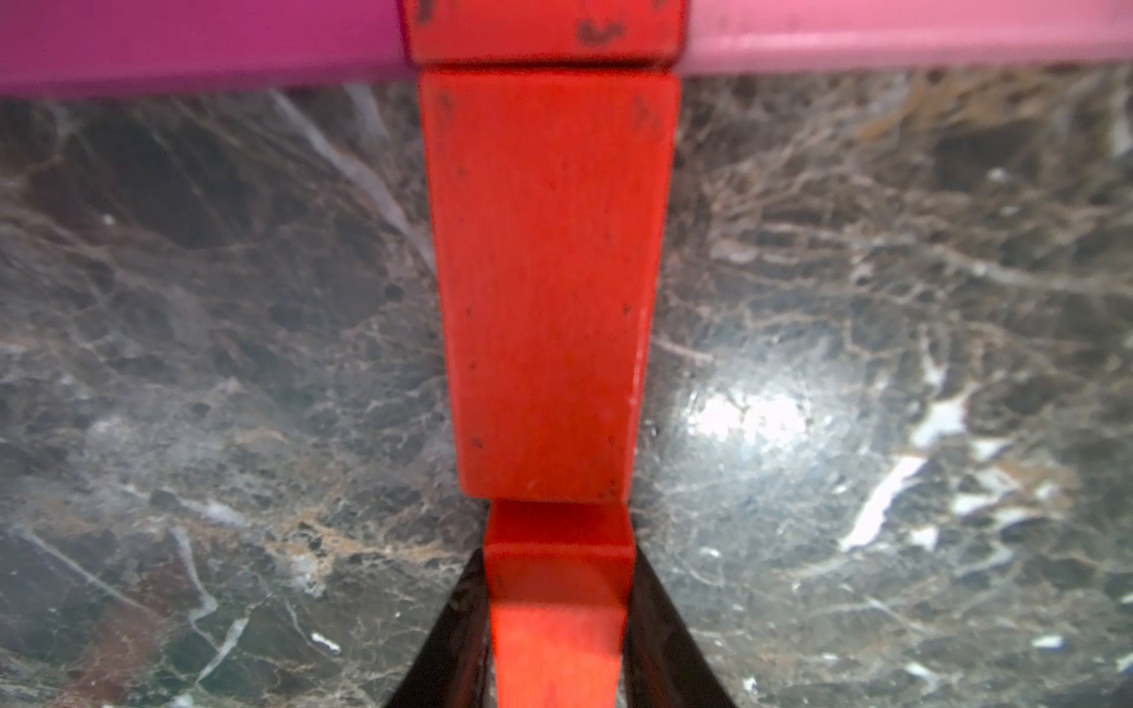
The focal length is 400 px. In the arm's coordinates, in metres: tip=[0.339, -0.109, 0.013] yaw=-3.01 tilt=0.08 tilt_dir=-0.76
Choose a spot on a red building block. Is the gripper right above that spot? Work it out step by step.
Red building block: at (576, 573)
Where the gripper would land: (557, 567)
Offset right in the image ≈ 0.004 m
Offset up in the image ≈ 0.018 m
Image right, in the arm's axes = (cos(yaw), sin(yaw)) = (cos(-3.01), sin(-3.01)) = (-0.991, -0.131)
Image up, in the arm's axes = (-sin(yaw), cos(yaw)) = (0.131, -0.991)
Move = offset right × image right + offset up × image up = 0.004 × (-0.991, -0.131) + 0.018 × (0.131, -0.991) = (-0.002, -0.018) m
New position = tip + move = (0.339, -0.109) + (-0.002, -0.018) = (0.337, -0.127) m
Length of the move = √((-0.002)² + (-0.018)²) = 0.018 m
Lined up (within 0.02 m)? 0.018 < 0.02, so yes
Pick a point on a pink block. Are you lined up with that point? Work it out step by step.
Pink block: at (745, 35)
Where the gripper would land: (557, 567)
Offset right in the image ≈ 0.021 m
Offset up in the image ≈ 0.096 m
Image right, in the arm's axes = (cos(yaw), sin(yaw)) = (cos(-3.01), sin(-3.01)) = (-0.991, -0.131)
Image up, in the arm's axes = (-sin(yaw), cos(yaw)) = (0.131, -0.991)
Move = offset right × image right + offset up × image up = 0.021 × (-0.991, -0.131) + 0.096 × (0.131, -0.991) = (-0.008, -0.098) m
New position = tip + move = (0.339, -0.109) + (-0.008, -0.098) = (0.331, -0.207) m
Length of the move = √((-0.008)² + (-0.098)²) = 0.098 m
Lined up (within 0.02 m)? 0.098 ≥ 0.02, so no
